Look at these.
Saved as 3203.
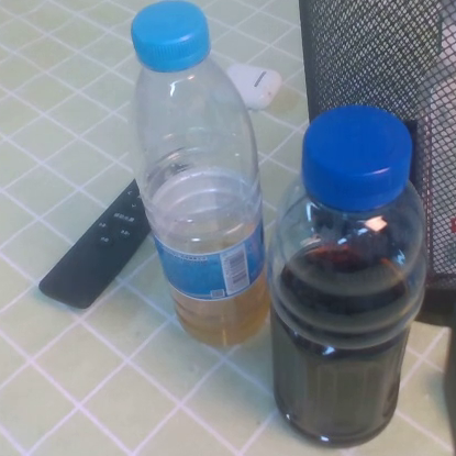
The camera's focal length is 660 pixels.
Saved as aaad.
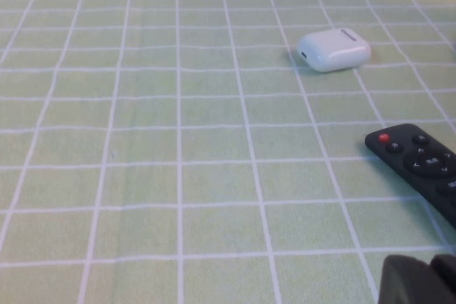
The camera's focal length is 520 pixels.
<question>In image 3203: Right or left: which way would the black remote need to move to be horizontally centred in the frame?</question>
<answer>right</answer>
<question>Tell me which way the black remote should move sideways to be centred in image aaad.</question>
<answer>left</answer>
